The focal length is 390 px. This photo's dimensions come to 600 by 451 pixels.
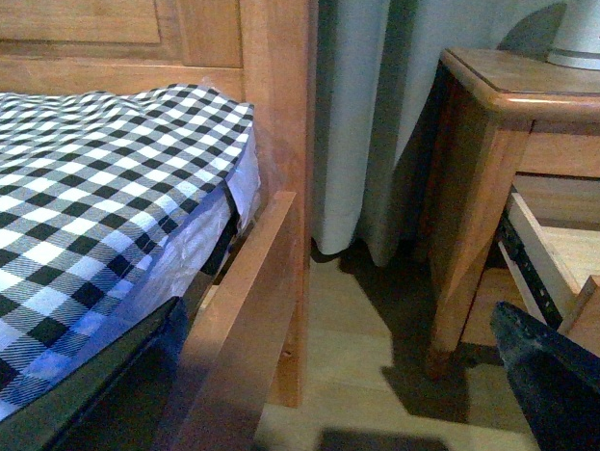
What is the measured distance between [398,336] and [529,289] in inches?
15.52

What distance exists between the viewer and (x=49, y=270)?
155 millimetres

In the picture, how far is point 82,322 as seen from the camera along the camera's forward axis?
0.499 feet

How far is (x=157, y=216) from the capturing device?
8.02 inches

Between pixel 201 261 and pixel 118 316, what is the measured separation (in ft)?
0.24

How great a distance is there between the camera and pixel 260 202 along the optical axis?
0.39 m

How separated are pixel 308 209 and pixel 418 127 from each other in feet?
1.38

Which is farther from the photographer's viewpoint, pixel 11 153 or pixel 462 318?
pixel 462 318

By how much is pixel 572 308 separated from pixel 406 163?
519mm

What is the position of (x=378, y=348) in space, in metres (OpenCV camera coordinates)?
(0.147, 0.231, 0.717)

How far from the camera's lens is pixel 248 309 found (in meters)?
0.24

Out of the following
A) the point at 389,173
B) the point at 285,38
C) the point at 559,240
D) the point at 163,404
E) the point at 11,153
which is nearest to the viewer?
the point at 163,404

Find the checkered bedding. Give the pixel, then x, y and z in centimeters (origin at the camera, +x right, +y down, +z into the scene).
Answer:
(102, 189), at (-10.6, -1.9, 20.7)

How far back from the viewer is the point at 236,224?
293mm

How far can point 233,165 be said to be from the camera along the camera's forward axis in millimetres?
277

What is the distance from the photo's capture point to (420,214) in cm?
89.4

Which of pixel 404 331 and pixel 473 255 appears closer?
pixel 473 255

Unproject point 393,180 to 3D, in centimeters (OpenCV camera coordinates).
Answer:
(19.7, -9.4, 81.1)
